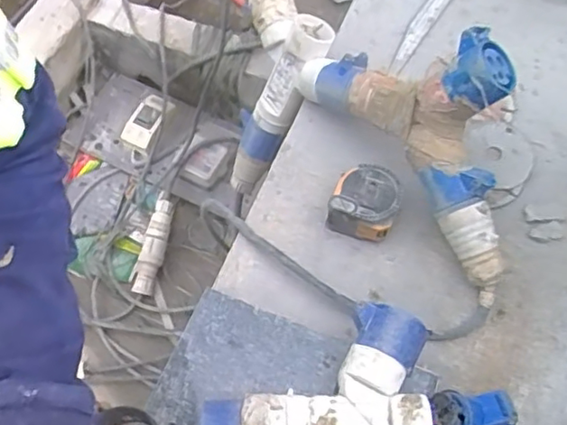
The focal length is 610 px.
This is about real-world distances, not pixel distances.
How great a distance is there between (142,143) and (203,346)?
972 mm

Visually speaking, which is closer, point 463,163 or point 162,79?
point 463,163

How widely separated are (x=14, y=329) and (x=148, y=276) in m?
1.04

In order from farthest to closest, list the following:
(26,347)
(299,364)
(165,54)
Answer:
(165,54)
(299,364)
(26,347)

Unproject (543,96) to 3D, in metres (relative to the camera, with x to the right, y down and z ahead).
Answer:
(0.293, -0.131, 0.681)

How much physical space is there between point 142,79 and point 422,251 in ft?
3.62

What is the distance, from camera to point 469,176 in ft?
1.79

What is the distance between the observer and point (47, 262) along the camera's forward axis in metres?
0.33

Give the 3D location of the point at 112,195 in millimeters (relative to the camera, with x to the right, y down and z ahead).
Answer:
(-397, -39, 1432)

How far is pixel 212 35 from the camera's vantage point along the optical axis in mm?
1387

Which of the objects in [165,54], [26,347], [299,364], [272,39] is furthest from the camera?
[165,54]

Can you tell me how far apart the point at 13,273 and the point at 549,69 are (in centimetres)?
61.6

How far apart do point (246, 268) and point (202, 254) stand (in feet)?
2.55

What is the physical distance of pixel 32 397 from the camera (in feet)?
0.93

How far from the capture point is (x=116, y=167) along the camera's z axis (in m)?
1.44

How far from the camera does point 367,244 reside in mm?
605

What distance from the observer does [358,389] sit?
1.531ft

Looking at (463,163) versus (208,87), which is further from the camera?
(208,87)

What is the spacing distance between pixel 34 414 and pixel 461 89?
40.4 cm

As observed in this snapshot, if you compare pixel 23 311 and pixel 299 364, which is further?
pixel 299 364

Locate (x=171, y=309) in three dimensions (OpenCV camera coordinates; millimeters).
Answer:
(-242, 209, 1319)

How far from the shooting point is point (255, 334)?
0.53 m

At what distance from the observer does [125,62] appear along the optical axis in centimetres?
150.7
